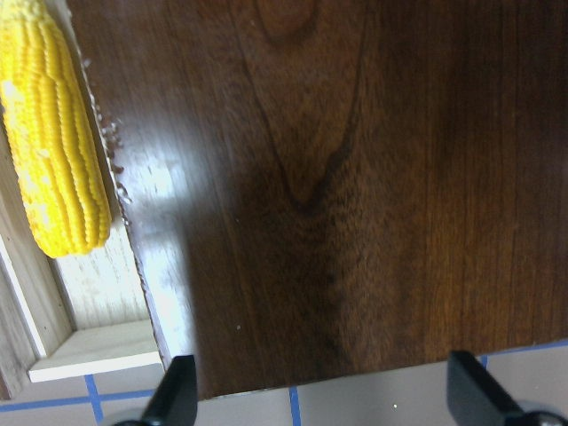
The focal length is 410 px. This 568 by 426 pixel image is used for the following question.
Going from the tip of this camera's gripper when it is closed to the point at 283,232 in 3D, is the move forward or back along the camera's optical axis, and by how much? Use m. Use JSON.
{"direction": "forward", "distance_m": 0.071}

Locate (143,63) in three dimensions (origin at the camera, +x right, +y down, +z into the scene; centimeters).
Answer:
(-7.2, -7.6, 20.7)

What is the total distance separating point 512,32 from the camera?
0.208 m

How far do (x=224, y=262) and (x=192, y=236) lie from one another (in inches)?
0.91

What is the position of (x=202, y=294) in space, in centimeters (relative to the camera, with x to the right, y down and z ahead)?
(-4.8, 4.6, 23.8)

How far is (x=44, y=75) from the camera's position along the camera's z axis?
0.256 m

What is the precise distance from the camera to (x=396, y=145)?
221 mm

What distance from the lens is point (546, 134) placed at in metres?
0.222

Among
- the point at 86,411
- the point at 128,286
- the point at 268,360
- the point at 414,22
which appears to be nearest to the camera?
the point at 414,22

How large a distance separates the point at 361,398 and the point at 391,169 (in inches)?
15.27

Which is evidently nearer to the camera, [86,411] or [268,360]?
[268,360]

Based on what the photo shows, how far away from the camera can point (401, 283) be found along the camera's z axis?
0.241 m

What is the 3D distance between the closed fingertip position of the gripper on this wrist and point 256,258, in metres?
0.086

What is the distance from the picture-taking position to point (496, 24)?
207 millimetres

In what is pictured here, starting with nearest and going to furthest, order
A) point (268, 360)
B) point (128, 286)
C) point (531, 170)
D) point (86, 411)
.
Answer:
point (531, 170) < point (268, 360) < point (128, 286) < point (86, 411)

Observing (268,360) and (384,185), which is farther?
(268,360)

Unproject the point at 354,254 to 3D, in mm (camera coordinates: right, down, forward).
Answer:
(39, 23, 235)

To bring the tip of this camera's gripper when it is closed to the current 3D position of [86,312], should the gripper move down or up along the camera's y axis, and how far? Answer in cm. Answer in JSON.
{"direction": "down", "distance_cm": 4.1}

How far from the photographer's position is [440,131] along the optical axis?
0.220m

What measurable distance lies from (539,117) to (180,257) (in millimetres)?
210

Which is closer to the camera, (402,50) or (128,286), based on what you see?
(402,50)

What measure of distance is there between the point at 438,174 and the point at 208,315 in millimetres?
153

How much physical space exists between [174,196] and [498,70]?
0.600 feet

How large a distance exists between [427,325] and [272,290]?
96mm

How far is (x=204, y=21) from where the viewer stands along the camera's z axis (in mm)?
203

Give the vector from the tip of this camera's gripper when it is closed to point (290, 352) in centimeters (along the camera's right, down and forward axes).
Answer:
(-1.0, 2.6, 8.9)

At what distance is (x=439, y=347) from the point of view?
251 millimetres
